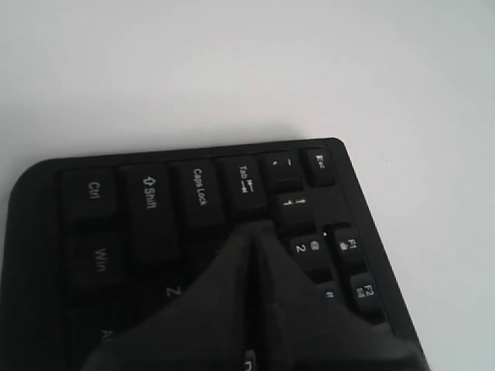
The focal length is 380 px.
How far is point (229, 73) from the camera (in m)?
0.20
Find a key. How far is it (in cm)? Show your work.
Location: (148, 201)
Opposite edges: (142, 165), (156, 262)
Size in pixels = √((156 - 142)² + (262 - 165)²) = 98 px
Physical size ≈ 3.7 cm
Distance = focal length × physical size / size in pixels = 380 × 3.7 / 98 = 14.3 cm
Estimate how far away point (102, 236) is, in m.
0.13
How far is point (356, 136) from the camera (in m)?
0.22
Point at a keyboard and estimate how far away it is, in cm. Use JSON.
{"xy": [112, 235], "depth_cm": 13.0}
